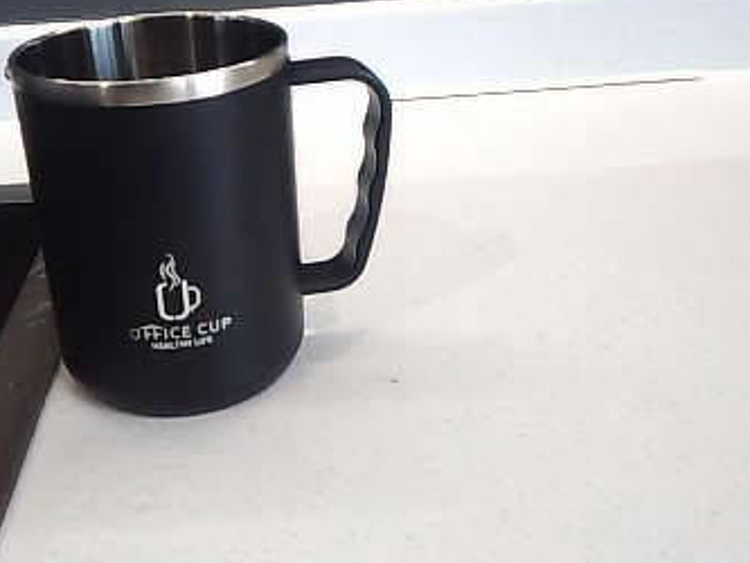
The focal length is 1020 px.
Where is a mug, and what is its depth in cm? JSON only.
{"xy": [165, 215], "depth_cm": 29.0}
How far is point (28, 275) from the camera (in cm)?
43.2
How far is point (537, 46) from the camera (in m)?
0.593
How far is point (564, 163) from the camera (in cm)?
50.1
